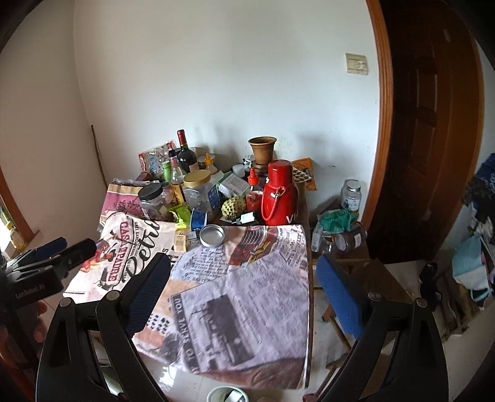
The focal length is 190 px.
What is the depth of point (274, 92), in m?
0.641
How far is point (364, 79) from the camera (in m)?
0.506
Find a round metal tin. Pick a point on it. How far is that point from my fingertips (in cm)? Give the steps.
Where the fingertips would meet: pixel (243, 257), depth ≈ 12.9 cm
Round metal tin: pixel (212, 236), depth ≈ 56.2 cm
Ahead = object depth - fingertip depth = 56.2 - 12.9 = 43.3 cm
Right of the fingertips ≈ -8.8 cm
Down from the fingertips ≈ 5.8 cm
Straight-line distance = sqrt(ahead^2 + right^2 + down^2) = sqrt(43.3^2 + (-8.8)^2 + 5.8^2) = 44.6 cm
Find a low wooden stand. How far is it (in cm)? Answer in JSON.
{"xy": [358, 254], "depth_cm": 72.6}
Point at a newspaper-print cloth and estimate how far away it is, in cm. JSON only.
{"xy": [254, 294], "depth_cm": 40.2}
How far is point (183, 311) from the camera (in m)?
0.380
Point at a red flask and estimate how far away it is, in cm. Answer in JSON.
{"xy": [278, 192], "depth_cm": 47.4}
